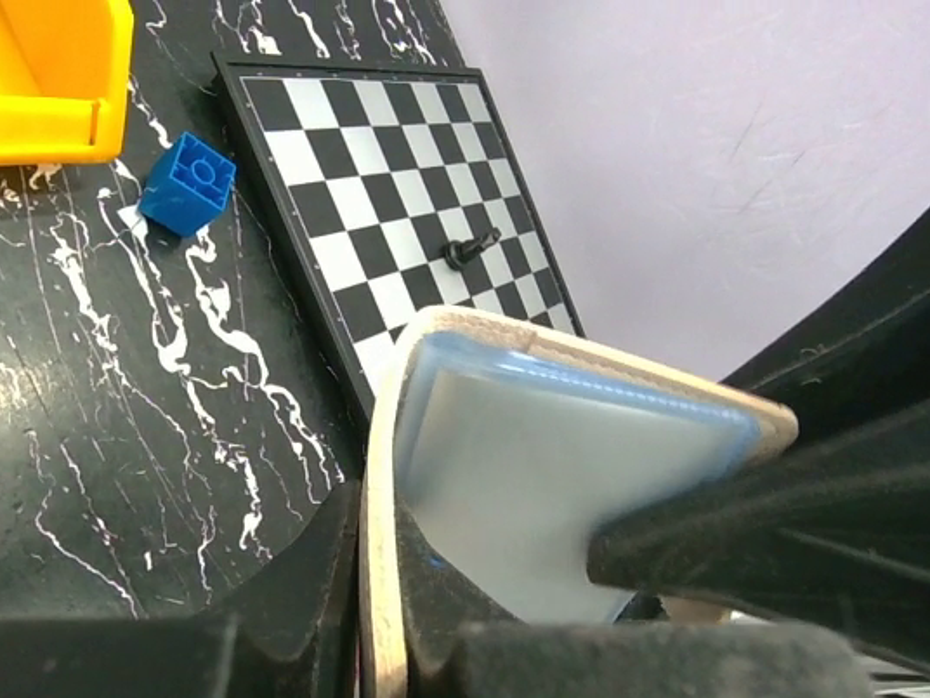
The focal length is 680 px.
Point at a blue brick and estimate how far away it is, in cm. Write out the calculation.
Pixel: (189, 181)
Edges: (164, 225), (214, 150)
Span in pixels = √((214 - 164)² + (225 - 150)²) = 90 px
Physical span ≈ 4.8 cm
Depth = focal length · physical span / span in pixels = 680 · 4.8 / 90 = 36.3 cm
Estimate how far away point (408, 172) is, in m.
0.51
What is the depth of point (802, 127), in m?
0.53
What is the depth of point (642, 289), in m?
0.65
